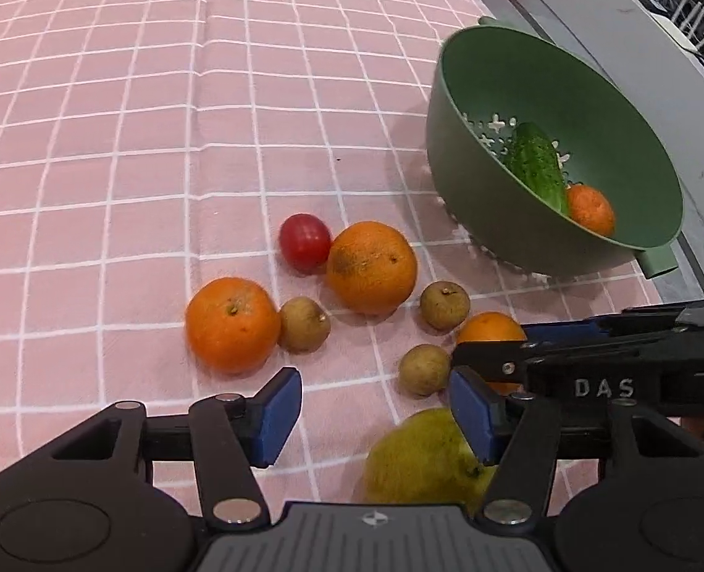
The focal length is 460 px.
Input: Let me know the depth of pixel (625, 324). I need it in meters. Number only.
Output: 0.202
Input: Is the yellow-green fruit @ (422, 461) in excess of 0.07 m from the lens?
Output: Yes.
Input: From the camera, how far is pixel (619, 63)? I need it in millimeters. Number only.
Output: 1346
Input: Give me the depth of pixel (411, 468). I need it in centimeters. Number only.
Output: 16.1
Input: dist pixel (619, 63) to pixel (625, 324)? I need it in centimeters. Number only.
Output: 164.9
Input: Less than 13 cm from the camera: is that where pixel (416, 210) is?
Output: No.
